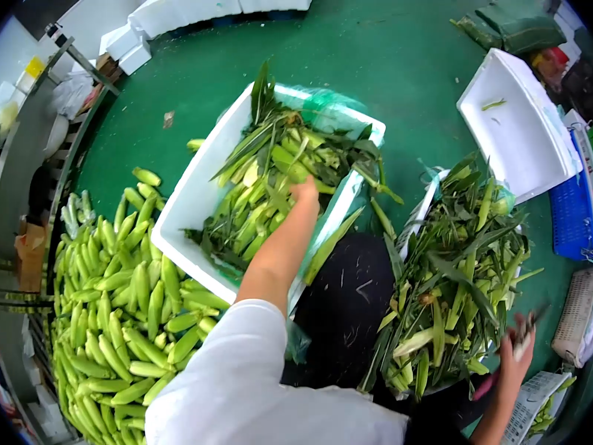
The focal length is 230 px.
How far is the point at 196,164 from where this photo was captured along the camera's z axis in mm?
594

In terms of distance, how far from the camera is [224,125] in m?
0.612

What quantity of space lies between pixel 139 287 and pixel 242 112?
786mm

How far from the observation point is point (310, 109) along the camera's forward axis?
2.072ft

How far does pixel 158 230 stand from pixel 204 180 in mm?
210

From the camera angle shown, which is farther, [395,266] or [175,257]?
[175,257]

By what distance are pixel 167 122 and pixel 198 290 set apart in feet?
3.016

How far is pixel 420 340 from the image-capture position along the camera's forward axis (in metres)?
0.426

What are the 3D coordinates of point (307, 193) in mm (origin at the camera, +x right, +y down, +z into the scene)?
(26, -69, 539)

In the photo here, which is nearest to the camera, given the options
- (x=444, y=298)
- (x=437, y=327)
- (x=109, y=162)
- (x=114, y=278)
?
(x=437, y=327)

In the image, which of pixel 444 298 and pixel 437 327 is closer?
pixel 437 327

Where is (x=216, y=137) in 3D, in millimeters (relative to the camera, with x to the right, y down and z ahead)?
(-238, -253, 618)

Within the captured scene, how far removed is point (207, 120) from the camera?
3.291 ft

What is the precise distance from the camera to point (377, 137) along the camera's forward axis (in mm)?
542

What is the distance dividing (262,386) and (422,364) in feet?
1.632

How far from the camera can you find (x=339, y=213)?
519mm

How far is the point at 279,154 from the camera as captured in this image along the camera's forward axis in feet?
2.389

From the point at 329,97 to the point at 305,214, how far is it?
347 mm

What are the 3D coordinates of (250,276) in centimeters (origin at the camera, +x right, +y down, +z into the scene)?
(-7.4, 8.5, 35.1)

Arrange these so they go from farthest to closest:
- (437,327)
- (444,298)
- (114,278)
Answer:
(114,278)
(444,298)
(437,327)

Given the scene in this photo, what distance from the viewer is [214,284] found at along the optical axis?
20.10 inches

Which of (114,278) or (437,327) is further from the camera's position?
(114,278)

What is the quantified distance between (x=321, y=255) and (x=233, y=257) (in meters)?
0.410
